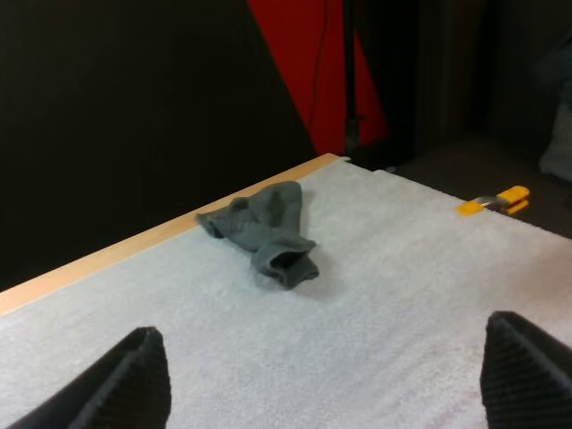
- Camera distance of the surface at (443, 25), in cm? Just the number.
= 141.6
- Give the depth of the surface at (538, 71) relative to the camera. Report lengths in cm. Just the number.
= 139.9
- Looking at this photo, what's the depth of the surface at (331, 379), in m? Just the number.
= 0.569
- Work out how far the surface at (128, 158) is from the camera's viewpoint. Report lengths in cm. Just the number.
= 119.1
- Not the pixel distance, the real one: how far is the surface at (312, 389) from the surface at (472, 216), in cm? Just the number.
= 39.6
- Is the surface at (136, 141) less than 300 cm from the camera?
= Yep.
